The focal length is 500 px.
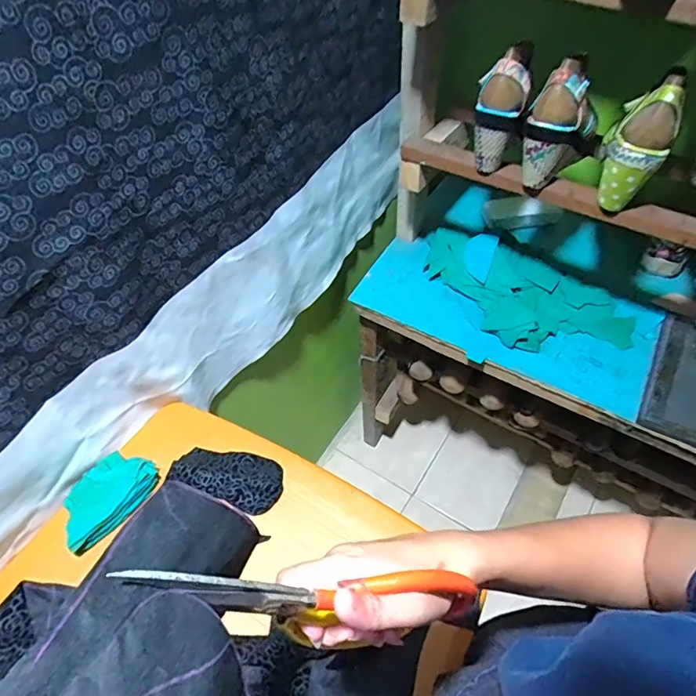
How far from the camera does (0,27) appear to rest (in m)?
0.335

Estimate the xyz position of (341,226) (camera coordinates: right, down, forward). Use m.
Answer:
(-0.011, -0.209, 0.863)

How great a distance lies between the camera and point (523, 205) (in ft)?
3.161

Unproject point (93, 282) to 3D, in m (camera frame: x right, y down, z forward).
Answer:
(-0.246, -0.063, 0.486)

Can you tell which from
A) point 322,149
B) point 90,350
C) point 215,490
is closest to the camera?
point 90,350

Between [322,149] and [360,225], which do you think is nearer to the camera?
[322,149]

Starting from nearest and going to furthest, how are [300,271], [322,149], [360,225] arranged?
[322,149], [300,271], [360,225]

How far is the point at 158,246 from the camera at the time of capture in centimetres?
53.8

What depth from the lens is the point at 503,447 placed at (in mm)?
1378

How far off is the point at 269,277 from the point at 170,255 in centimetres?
18.4

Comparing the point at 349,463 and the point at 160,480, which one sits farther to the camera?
the point at 349,463

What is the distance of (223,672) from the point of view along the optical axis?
0.804 ft

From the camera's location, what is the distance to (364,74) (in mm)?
696

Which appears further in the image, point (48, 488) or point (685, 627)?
point (48, 488)

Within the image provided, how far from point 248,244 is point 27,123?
299 millimetres

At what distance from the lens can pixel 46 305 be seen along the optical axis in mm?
462

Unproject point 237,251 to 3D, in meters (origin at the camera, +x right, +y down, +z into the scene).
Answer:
(-0.142, -0.124, 0.644)

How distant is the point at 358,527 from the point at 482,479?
2.726 ft

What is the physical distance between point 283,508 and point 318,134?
0.487 metres

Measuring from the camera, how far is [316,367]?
42.42 inches

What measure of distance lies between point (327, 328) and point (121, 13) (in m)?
0.698

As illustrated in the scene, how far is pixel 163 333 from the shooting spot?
606 millimetres
